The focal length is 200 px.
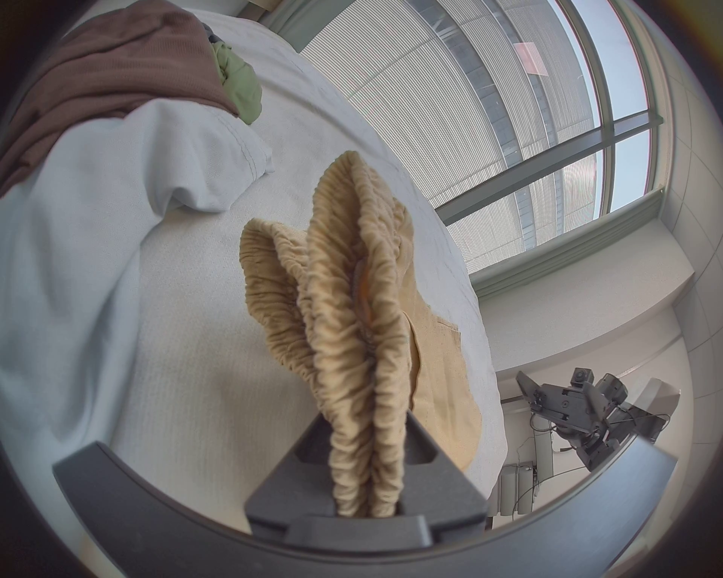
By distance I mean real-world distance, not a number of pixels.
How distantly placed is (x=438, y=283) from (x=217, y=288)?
0.468m

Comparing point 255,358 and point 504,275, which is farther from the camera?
point 504,275

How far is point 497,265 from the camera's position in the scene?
5.091 feet

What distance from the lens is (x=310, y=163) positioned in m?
0.224

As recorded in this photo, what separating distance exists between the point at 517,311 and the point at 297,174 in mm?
2144

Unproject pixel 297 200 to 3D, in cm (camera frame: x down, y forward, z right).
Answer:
(-9.1, 18.4, -6.5)

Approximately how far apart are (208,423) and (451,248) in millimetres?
1116

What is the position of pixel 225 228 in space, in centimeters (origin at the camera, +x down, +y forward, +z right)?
(-4.3, 11.6, -9.4)

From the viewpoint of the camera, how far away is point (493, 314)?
1734mm

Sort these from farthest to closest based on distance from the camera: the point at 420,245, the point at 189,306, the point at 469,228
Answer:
the point at 469,228 > the point at 420,245 > the point at 189,306

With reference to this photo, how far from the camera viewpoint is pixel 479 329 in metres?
0.857

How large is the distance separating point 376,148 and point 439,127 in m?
0.755

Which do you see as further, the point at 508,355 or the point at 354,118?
the point at 508,355

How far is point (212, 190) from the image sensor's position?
0.096m

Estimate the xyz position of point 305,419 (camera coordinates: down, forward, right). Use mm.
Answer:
(86, 113, -37)

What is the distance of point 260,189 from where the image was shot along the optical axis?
0.151 m

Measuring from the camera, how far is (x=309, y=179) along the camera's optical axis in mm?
212

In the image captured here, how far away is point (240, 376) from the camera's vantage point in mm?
94

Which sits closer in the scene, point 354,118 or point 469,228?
point 354,118

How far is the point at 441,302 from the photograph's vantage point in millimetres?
438

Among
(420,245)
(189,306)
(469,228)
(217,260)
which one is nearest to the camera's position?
(189,306)

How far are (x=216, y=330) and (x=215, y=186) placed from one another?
3.56 inches

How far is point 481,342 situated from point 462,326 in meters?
0.371
